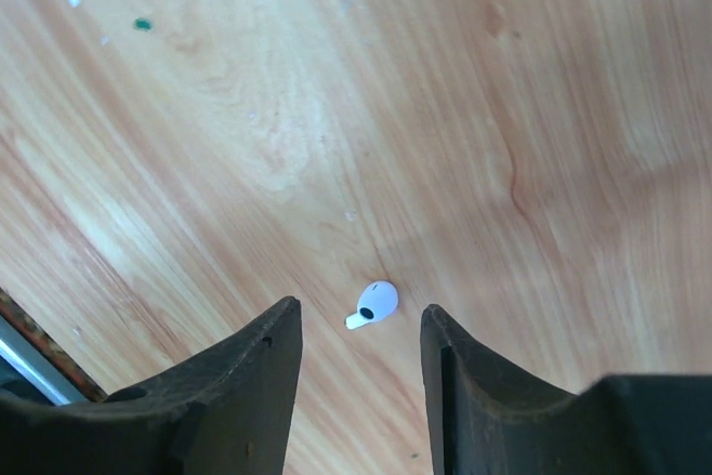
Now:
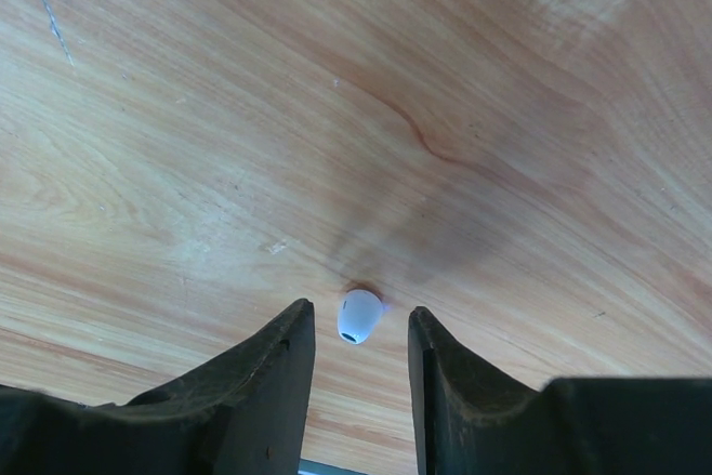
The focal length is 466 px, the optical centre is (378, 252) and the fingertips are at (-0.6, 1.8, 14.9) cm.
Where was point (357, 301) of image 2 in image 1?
[379, 290]
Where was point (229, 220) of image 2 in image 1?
[339, 175]
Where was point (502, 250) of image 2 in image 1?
[507, 295]
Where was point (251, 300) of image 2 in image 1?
[292, 253]
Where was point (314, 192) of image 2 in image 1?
[417, 185]
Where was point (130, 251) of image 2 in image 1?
[236, 161]
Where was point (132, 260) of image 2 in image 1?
[230, 169]
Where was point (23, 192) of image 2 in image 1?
[203, 70]
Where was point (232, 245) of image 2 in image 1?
[321, 196]
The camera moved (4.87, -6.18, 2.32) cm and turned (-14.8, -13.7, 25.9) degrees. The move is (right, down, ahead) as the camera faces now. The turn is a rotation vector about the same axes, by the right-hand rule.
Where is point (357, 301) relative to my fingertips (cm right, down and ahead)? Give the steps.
In image 1: (379, 290)
Lens distortion: small
Corrected for the turn = (379, 290) rotated by (14.8, 13.7, -25.9) degrees = (480, 141)
Shift in y = 141 - 301 = -160 px
Pixels from centre = 141 - 252 = -111 px
Depth = (focal length × move down - pixels from centre × move ahead) / shift = (466 × (-6.18) - (-111) × 2.32) / (-160) = (-2879.88 - (-257.52)) / (-160) = -2622.36 / (-160) = 16.4 cm
Right of the camera = (x - centre x) × depth / focal length = (357 - 378) × 16.4 / 466 = -0.7 cm
Down from the camera = (y - centre y) × depth / focal length = (301 - 252) × 16.4 / 466 = 1.7 cm
Offset = (right, down, depth) - fingertips = (-0.7, 1.7, 16.4) - (-0.6, 1.8, 14.9) = (-0.1, -0.1, 1.5) cm
Between the fingers? maybe
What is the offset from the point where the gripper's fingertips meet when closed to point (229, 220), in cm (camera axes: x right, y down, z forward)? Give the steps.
In image 1: (339, 175)
Lens distortion: small
Corrected for the turn = (339, 175) rotated by (14.8, 13.7, -25.9) degrees = (388, 48)
Shift in y = 48 - 220 = -172 px
Pixels from centre = 48 - 252 = -204 px
Depth = (focal length × move down - pixels from centre × move ahead) / shift = (466 × (-6.18) - (-204) × 2.32) / (-172) = (-2879.88 - (-473.28)) / (-172) = -2406.6 / (-172) = 14.0 cm
Right of the camera = (x - centre x) × depth / focal length = (229 - 378) × 14.0 / 466 = -4.5 cm
Down from the camera = (y - centre y) × depth / focal length = (220 - 252) × 14.0 / 466 = -1.0 cm
Offset = (right, down, depth) - fingertips = (-4.5, -1.0, 14.0) - (-0.6, 1.8, 14.9) = (-3.9, -2.8, -0.9) cm
Between the fingers? no
